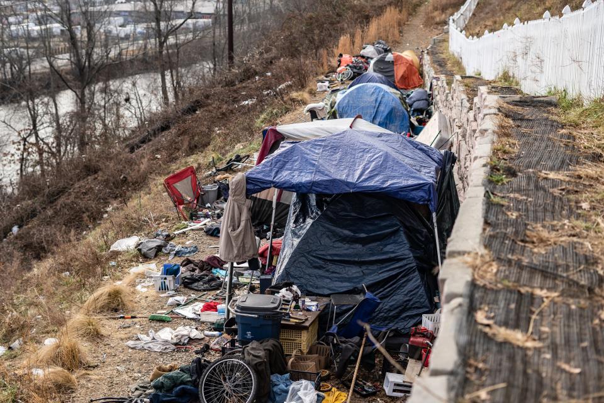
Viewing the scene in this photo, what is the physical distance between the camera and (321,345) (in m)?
6.31

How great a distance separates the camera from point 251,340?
20.1 ft

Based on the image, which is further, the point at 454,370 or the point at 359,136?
the point at 359,136

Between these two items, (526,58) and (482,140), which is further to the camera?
(526,58)

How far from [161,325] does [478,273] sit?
567 centimetres

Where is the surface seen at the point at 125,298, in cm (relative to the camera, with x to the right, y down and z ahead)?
(-261, 144, 846)

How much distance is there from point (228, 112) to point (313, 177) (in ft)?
48.3

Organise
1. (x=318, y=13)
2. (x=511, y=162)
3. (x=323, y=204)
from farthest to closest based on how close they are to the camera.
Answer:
(x=318, y=13) > (x=323, y=204) > (x=511, y=162)

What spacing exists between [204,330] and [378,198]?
2.83 meters

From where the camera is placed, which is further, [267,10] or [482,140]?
[267,10]

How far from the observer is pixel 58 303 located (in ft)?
31.6

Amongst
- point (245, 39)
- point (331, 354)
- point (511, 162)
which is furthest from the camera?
point (245, 39)

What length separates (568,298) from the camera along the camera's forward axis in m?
2.86

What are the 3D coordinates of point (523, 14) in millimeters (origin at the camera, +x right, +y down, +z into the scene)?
(5242, -4437, 13570)

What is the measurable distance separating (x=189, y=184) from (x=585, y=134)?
30.6 feet

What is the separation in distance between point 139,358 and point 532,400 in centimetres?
561

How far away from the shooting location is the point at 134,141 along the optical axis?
22.0 metres

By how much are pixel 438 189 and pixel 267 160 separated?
2.46 m

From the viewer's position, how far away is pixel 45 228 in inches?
642

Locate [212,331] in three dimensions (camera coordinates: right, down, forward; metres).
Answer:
(-1.16, 1.68, 7.39)

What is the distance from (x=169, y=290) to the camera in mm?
8922

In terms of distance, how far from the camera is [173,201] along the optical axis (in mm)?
12930

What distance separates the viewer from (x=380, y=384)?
5953 millimetres
